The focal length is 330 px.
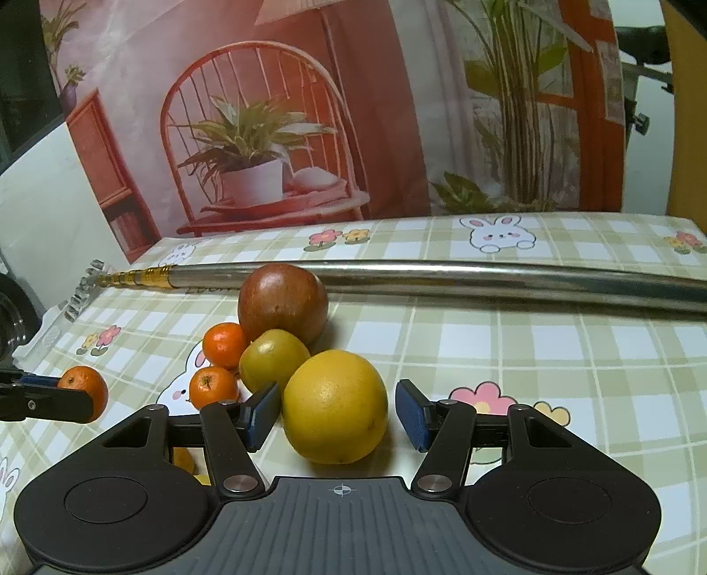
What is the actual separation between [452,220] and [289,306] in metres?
0.234

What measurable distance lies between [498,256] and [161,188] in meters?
0.707

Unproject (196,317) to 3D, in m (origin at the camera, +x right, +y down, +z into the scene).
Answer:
(-0.147, 0.008, 0.318)

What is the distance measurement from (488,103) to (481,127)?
4.4 centimetres

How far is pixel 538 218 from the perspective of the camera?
31.6cm

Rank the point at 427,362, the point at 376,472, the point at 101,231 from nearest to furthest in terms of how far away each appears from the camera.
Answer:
the point at 376,472
the point at 427,362
the point at 101,231

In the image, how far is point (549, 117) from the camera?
37.9 cm

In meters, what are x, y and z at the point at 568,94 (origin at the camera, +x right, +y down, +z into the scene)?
(0.362, -0.340, 0.342)

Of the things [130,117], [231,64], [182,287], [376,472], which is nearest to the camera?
[376,472]

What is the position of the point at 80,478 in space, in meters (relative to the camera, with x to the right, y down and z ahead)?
(-0.052, 0.034, 0.044)

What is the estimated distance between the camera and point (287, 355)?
19.0cm

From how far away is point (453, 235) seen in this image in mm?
325

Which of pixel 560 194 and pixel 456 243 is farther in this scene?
pixel 560 194

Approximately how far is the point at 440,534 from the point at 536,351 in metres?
0.182

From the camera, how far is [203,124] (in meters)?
0.533

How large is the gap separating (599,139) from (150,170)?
2.951ft

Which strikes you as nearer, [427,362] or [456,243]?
[427,362]

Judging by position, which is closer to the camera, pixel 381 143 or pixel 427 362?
pixel 427 362

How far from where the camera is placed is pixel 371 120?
1.578 feet

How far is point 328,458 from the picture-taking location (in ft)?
0.480

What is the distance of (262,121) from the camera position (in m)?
0.513

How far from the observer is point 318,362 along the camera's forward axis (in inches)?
6.37

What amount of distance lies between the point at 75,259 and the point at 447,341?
1.450 m
